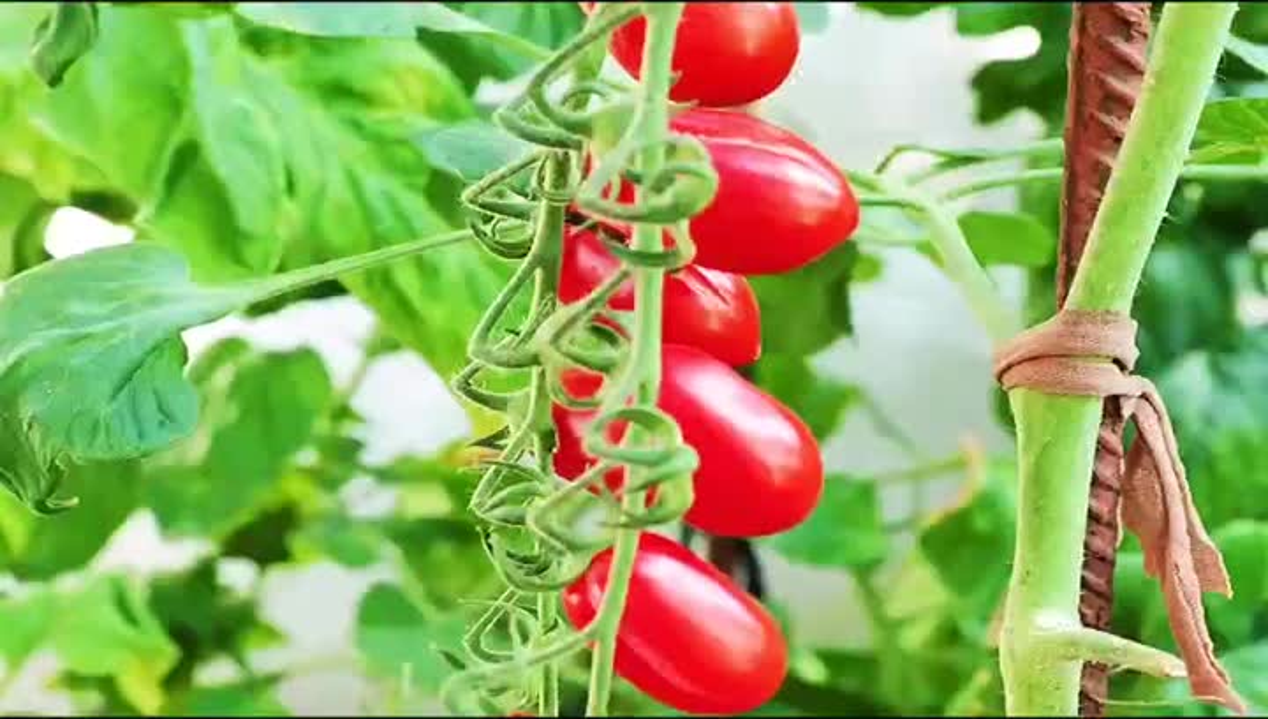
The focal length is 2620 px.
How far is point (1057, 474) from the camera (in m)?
0.483
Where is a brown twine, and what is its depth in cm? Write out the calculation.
Position in the image: (1143, 469)
Edges: (1062, 311), (1242, 712)
Size in the image = √((1242 - 1062)² + (712 - 311)²) = 440 px
Physical size ≈ 8.3 cm
Depth = focal length · physical size / size in the image = 2620 · 8.3 / 440 = 49.4 cm
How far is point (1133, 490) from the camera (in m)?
0.523
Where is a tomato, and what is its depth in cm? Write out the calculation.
Position in the image: (763, 196)
Edges: (670, 127), (837, 245)
Size in the image = √((837 - 670)² + (245 - 127)²) = 204 px
Physical size ≈ 3.5 cm
Depth = focal length · physical size / size in the image = 2620 · 3.5 / 204 = 45.0 cm
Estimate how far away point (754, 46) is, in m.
0.435
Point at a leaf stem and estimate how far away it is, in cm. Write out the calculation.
Position in the image: (349, 265)
Edges: (235, 289), (471, 233)
Size in the image = √((471 - 235)² + (289 - 233)²) = 243 px
Physical size ≈ 5.3 cm
Depth = focal length · physical size / size in the image = 2620 · 5.3 / 243 = 57.1 cm
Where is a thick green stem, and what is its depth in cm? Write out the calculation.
Position in the image: (536, 390)
Edges: (546, 712), (557, 152)
Size in the image = √((557 - 546)² + (712 - 152)²) = 560 px
Physical size ≈ 9.3 cm
Depth = focal length · physical size / size in the image = 2620 · 9.3 / 560 = 43.5 cm
